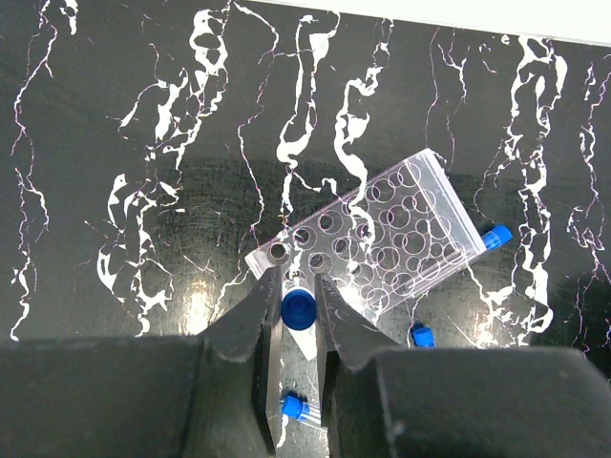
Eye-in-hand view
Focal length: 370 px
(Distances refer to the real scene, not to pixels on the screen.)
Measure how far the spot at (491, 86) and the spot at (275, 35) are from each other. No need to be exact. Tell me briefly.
Just about 159 mm.
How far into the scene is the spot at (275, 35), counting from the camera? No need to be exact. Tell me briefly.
Maybe 256 mm.
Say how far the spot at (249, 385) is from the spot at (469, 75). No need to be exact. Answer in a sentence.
I'd say 277 mm.
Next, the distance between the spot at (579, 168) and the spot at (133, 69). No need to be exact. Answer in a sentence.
I'd say 328 mm.
